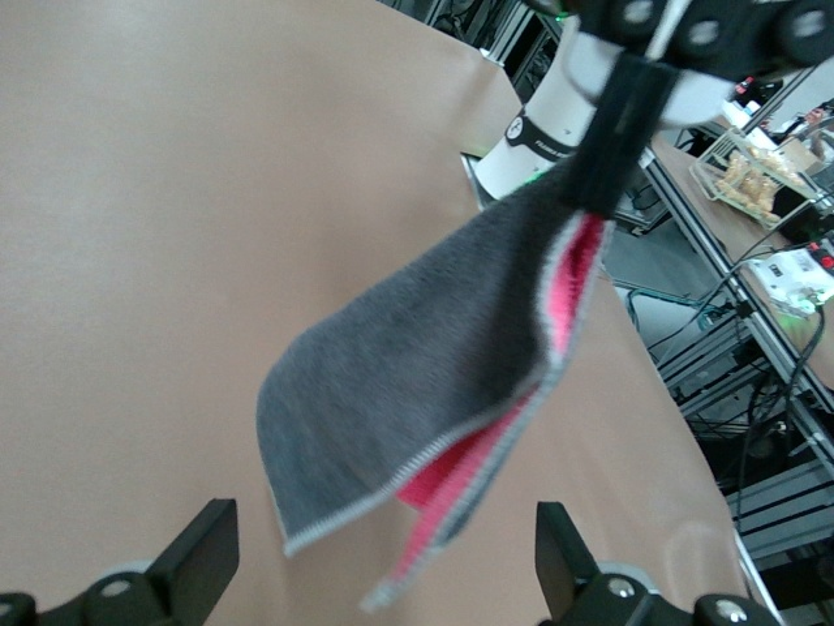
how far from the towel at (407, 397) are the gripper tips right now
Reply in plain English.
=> From the end effector fingertips to the towel at (407, 397) it is 4.3 cm.
